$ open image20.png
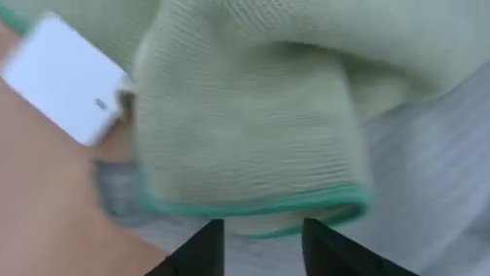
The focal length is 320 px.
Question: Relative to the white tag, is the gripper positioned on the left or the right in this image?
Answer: right

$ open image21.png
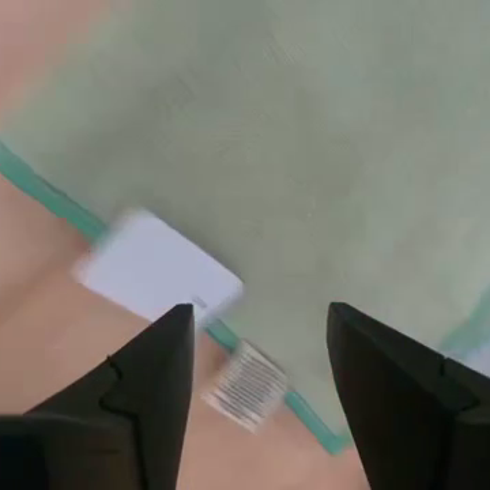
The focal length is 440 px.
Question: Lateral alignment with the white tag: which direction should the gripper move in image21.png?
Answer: left

